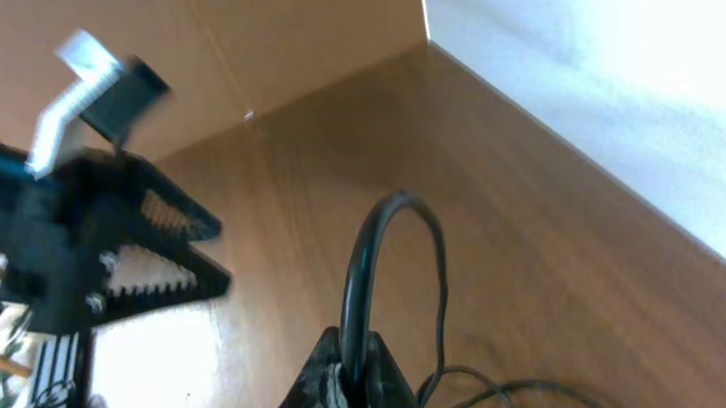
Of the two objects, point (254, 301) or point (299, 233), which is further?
point (299, 233)

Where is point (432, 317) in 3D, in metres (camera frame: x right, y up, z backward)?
(0.081, -0.131, -0.468)

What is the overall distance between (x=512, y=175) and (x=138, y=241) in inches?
20.17

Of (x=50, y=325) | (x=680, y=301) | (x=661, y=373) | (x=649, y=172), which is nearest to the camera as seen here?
(x=50, y=325)

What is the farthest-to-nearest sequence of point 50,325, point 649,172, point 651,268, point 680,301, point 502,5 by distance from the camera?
point 502,5
point 649,172
point 651,268
point 680,301
point 50,325

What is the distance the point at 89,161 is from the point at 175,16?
21.87 inches

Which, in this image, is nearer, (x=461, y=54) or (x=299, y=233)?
(x=299, y=233)

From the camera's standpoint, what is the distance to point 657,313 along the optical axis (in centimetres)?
41.5

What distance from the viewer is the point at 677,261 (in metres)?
0.45

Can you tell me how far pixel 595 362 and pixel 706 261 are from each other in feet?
0.57

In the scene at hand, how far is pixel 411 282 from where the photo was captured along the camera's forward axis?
0.50 m

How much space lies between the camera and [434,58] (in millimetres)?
837

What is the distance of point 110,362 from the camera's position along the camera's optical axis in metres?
0.53

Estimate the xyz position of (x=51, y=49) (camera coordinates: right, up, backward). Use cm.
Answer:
(-49.3, 24.6, -63.0)

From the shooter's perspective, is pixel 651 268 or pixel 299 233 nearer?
pixel 651 268

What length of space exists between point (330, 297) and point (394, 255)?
0.327 feet

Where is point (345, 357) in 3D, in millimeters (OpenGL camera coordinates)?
(-3, -30, -78)

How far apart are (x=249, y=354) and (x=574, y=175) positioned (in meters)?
0.49

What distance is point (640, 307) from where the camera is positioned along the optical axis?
1.387ft

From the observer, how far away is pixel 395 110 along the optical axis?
75.0cm

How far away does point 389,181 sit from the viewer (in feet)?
2.07

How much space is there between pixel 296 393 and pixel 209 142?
82.9 cm

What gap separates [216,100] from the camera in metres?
0.78
